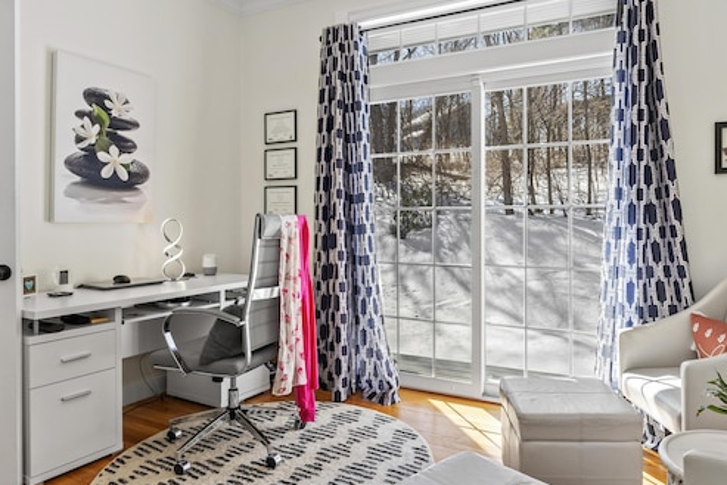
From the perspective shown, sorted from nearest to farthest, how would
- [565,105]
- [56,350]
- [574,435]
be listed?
[574,435], [56,350], [565,105]

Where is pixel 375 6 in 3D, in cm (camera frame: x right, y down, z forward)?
(9, -171, 373)

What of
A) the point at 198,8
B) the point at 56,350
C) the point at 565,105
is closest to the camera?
the point at 56,350

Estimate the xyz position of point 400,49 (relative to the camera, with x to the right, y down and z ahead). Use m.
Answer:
(0.27, -1.40, 3.75)

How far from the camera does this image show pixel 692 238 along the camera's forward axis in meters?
2.78

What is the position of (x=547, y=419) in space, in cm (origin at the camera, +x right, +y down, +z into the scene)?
(74, 71, 209)

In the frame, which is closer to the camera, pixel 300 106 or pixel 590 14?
pixel 590 14

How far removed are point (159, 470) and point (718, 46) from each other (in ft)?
11.8

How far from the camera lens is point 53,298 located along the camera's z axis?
9.38ft

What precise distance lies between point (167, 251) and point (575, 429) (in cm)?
296

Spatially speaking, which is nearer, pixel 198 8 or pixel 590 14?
pixel 590 14

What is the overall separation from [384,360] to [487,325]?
0.75 metres

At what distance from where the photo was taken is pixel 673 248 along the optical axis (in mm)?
2719

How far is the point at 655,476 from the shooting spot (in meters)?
2.46

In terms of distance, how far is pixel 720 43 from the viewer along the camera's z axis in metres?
2.65

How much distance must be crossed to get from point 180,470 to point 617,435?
1972 mm

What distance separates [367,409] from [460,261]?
115 cm

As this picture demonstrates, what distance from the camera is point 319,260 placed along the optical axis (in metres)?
3.78

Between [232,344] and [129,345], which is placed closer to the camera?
[232,344]

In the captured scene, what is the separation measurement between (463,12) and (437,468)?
9.48ft

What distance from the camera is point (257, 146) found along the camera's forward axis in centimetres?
437

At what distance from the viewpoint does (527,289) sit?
338 centimetres

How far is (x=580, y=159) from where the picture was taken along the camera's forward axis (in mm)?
3154
